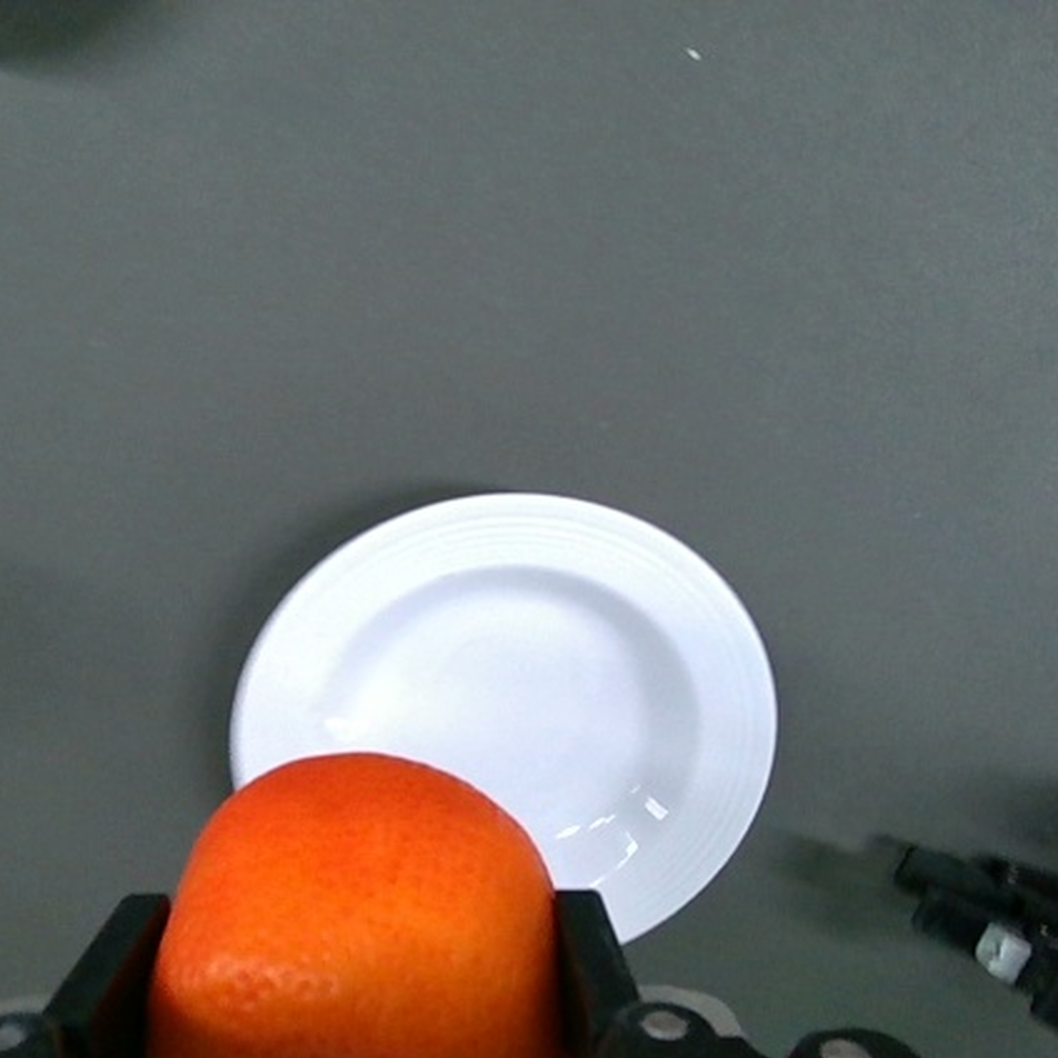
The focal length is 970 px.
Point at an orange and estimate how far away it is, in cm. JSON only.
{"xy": [353, 981], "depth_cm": 12.9}
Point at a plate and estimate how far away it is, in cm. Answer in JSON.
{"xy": [544, 649], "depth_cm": 40.6}
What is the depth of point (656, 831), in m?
0.42
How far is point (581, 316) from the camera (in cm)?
36.8
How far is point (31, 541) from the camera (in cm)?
39.3
